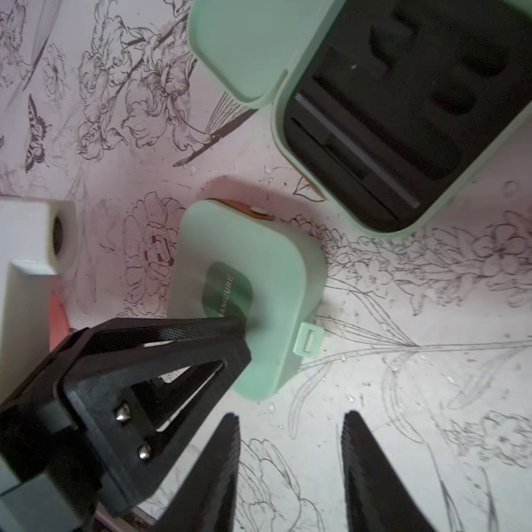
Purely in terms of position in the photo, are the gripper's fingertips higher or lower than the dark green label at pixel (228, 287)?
Lower.
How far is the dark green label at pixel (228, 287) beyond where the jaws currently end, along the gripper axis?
Approximately 105 millimeters.
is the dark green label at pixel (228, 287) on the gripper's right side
No
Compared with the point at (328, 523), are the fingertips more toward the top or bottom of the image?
Top.
